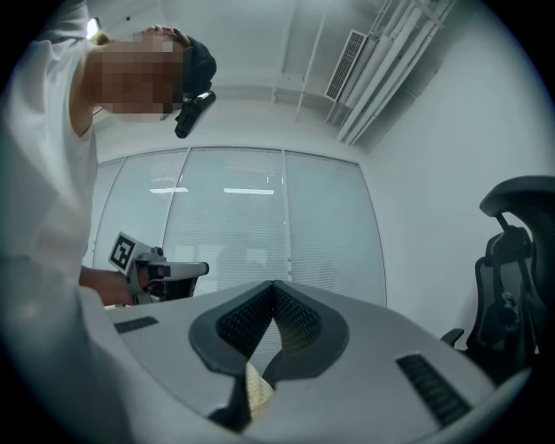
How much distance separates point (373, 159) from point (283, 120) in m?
1.432

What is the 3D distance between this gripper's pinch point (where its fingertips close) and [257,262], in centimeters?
96.4

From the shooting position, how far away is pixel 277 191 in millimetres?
1251

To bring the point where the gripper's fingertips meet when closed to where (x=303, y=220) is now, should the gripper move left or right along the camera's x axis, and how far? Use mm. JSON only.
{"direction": "right", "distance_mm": 247}

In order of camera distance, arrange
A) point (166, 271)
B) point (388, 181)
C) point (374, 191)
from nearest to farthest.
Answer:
point (166, 271)
point (388, 181)
point (374, 191)

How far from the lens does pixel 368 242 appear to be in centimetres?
122.3

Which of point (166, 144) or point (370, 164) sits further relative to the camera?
point (370, 164)

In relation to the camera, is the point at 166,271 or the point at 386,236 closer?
the point at 166,271

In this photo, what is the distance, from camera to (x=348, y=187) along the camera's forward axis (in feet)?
4.644

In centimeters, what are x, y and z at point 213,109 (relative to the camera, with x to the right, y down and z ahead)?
(-99.5, -173.1, 158.7)

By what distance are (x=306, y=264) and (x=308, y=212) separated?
0.473 metres

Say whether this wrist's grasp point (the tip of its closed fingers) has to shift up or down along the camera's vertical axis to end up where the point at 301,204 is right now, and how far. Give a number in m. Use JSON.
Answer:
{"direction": "up", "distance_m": 0.200}

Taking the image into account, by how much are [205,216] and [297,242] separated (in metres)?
0.829

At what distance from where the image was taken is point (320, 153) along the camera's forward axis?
149.1cm

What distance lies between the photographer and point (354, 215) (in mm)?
1300

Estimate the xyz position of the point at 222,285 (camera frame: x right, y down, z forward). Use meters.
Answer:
(-0.423, 0.515, 0.912)

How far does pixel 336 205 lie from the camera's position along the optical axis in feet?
4.287

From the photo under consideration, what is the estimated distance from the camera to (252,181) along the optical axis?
1.247 m

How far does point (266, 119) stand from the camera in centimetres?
161.3

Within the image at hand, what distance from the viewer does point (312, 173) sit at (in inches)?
54.97

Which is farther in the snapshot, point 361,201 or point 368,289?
point 361,201

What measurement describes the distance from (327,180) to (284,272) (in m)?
1.077

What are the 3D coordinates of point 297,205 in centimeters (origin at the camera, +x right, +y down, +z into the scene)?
(19.9, -13.8, 123.6)

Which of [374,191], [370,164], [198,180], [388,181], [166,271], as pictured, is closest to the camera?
[166,271]

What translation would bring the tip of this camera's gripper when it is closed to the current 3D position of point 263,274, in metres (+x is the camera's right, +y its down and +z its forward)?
(-0.102, 0.383, 0.882)

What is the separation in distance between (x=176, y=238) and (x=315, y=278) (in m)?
1.243

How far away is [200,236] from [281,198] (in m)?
0.796
